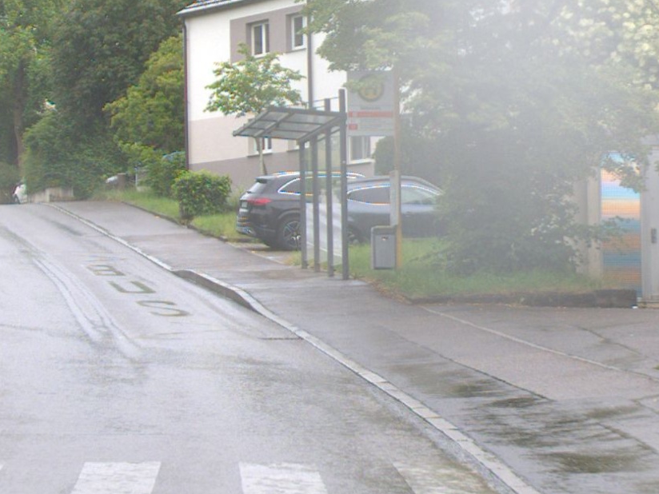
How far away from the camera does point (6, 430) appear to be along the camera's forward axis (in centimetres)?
1965

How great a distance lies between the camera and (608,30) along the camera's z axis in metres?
47.6

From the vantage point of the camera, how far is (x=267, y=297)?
40.6 metres

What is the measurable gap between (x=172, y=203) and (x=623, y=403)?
189 ft

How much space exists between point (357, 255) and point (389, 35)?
18.2 ft

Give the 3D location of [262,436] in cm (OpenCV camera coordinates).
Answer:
(-47, 133, 1931)

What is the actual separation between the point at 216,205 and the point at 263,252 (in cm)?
1671

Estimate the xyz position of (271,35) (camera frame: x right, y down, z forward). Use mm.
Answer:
(-1674, -6068, 79333)

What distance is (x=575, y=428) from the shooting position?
19608mm

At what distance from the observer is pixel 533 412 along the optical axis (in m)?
21.1

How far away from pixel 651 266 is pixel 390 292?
5.13 meters

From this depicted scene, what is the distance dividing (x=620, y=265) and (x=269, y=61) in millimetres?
37740

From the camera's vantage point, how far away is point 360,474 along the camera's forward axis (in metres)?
16.6

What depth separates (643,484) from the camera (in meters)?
15.8

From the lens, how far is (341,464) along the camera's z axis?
17455 mm

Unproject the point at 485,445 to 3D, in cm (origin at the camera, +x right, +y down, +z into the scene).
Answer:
(105, 132, 1836)

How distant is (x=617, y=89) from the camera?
3996cm

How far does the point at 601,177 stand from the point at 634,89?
3602 mm
